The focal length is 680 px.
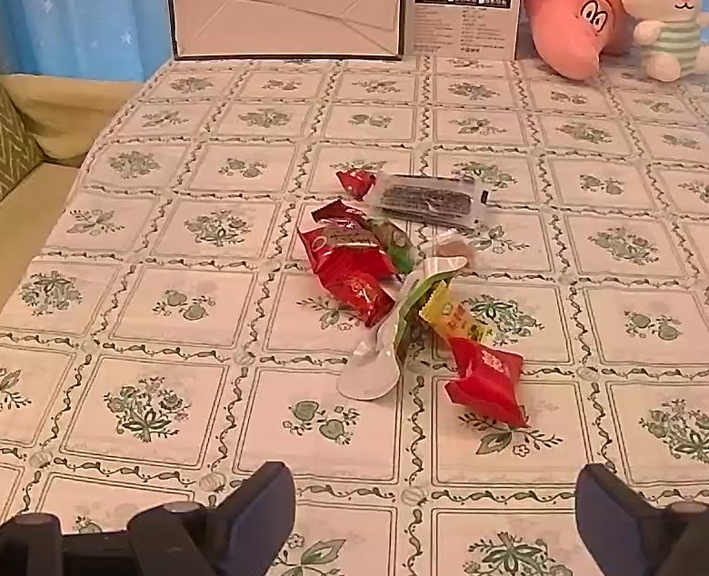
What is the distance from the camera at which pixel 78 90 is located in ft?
4.019

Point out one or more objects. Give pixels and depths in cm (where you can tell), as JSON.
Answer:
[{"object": "worktop", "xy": [636, 301], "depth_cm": 43.1}, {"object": "snack packets", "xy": [404, 292]}]

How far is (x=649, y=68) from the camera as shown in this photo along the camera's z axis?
2.356ft

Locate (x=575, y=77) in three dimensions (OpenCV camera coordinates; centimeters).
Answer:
(24.3, -23.9, 71.0)

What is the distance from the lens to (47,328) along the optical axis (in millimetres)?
422

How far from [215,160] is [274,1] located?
0.259 meters

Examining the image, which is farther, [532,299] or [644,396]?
[532,299]

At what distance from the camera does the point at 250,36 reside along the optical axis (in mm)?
754

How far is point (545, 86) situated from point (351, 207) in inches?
12.54

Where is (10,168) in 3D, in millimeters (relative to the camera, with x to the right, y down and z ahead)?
(-682, -236, 1207)

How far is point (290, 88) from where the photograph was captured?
2.282 ft

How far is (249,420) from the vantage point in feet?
1.198

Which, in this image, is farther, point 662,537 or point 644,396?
point 644,396

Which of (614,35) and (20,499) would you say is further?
(614,35)

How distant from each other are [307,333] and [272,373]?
0.124 feet

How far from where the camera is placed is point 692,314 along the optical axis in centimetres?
42.0

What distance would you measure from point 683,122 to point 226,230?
1.562 ft

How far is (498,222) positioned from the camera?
1.662ft
